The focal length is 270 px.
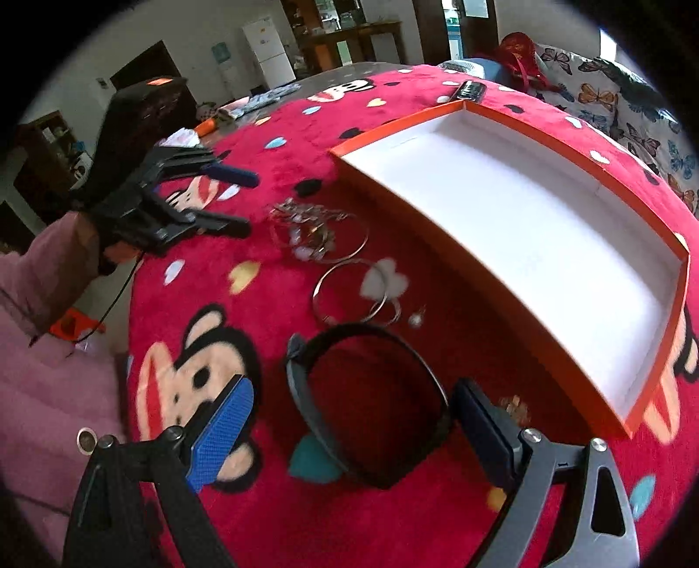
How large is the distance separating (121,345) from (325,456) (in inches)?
10.15

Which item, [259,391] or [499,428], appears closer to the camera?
[499,428]

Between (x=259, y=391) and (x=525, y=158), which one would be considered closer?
(x=259, y=391)

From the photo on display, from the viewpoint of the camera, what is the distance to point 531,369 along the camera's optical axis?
0.389 feet

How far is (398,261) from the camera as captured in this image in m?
0.175

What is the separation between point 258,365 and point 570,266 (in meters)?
0.220

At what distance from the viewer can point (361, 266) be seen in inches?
7.10

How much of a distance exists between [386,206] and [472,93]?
11.63 inches

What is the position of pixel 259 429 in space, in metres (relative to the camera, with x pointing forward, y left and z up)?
(0.140, 0.054, -0.075)

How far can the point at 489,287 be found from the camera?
12.9 centimetres

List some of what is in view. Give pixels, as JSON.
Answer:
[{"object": "hoops", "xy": [349, 293]}, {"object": "black band", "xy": [366, 402]}]

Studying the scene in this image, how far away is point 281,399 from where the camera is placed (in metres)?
0.147

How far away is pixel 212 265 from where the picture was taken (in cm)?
22.3

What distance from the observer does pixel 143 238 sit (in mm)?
136

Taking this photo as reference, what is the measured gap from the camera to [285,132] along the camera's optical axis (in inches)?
13.74

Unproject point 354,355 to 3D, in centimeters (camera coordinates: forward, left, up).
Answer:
(15.0, -0.2, -3.0)

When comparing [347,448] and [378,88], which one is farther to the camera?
[378,88]

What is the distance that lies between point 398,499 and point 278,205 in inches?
9.91
